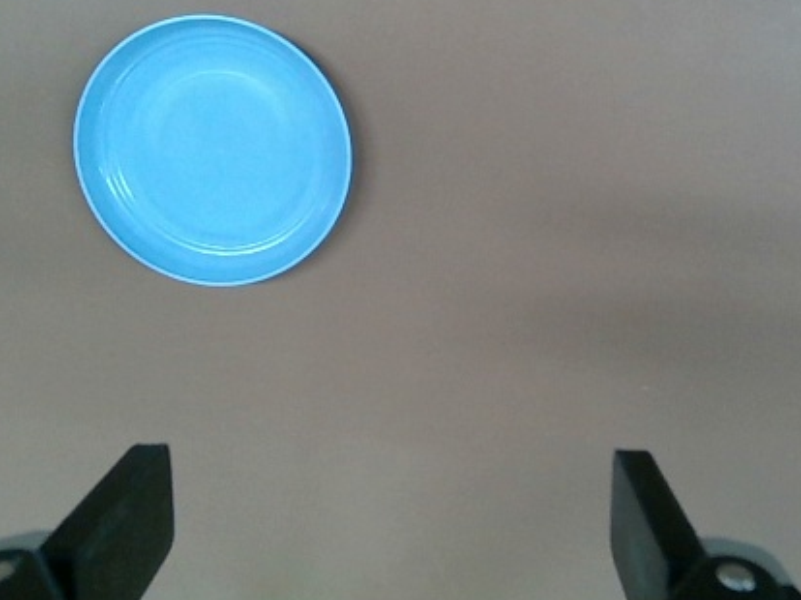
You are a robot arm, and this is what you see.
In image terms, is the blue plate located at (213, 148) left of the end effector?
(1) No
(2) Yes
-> 2
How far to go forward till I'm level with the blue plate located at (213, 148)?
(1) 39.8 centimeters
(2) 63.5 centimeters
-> 1
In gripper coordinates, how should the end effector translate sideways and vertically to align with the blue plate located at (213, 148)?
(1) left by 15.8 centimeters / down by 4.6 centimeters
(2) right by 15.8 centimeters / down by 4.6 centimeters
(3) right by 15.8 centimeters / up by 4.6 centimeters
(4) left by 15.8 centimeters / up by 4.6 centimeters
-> 4
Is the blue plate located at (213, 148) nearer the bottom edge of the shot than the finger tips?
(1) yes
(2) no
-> 2
